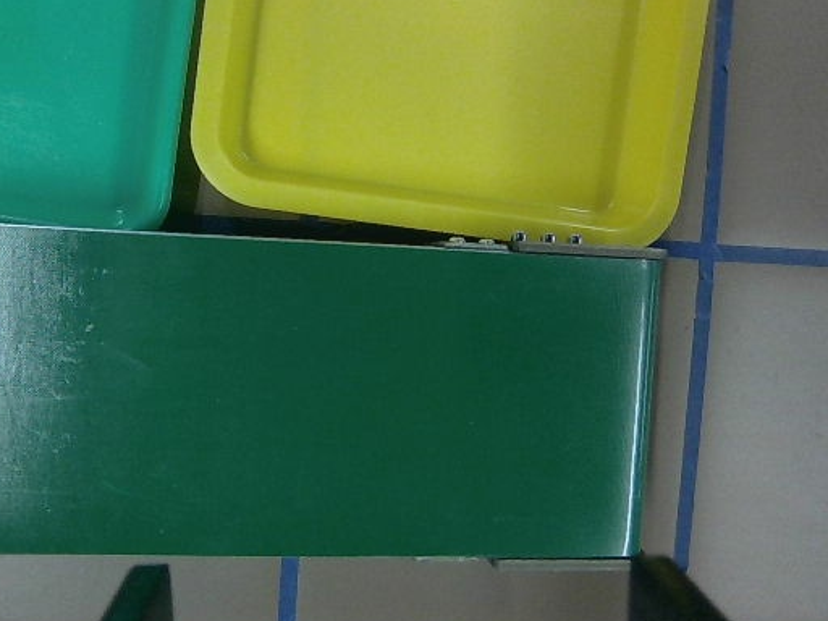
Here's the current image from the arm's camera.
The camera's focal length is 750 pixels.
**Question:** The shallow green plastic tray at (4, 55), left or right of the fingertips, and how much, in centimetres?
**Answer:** Just about 18.7 cm left.

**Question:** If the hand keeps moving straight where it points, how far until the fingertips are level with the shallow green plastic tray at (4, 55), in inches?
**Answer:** 9.7 in along the approach axis.

